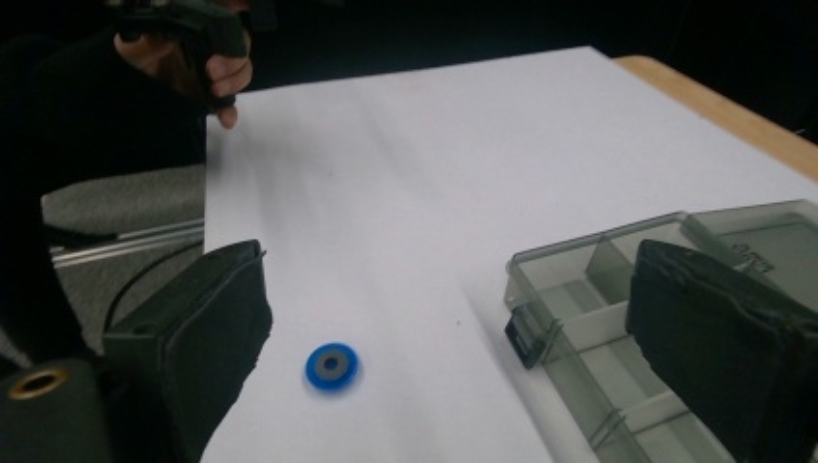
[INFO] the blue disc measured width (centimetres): 2.9
